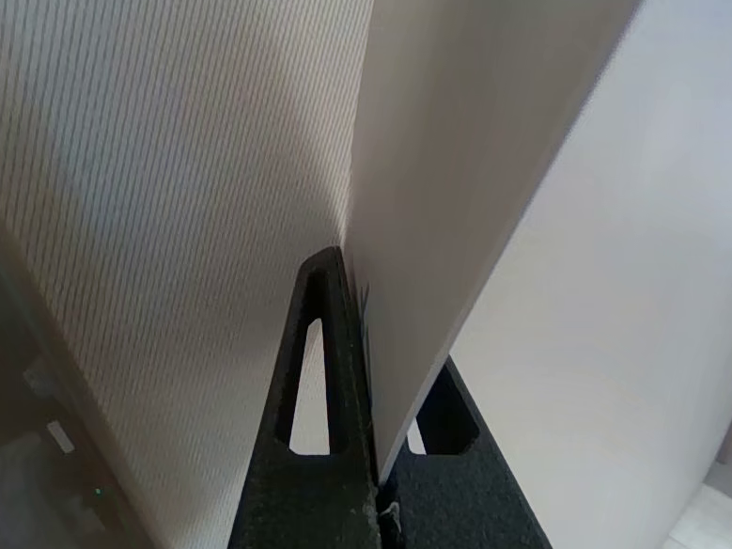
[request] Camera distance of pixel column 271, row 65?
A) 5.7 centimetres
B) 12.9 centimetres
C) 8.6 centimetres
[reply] B)
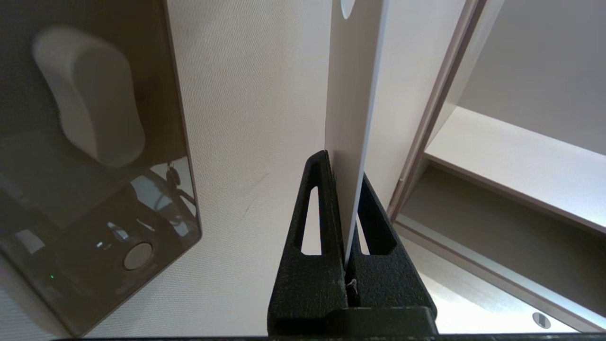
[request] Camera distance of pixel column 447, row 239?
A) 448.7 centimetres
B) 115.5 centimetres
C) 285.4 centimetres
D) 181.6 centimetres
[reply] B)
